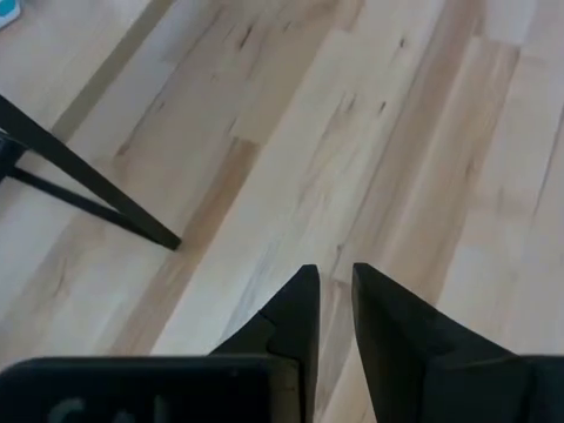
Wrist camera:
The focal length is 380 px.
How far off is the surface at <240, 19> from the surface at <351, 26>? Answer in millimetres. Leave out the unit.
120
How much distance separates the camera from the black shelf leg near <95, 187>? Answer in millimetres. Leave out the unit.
219
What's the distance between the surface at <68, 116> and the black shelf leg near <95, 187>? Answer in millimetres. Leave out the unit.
43
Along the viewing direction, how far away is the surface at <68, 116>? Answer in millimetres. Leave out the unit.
191
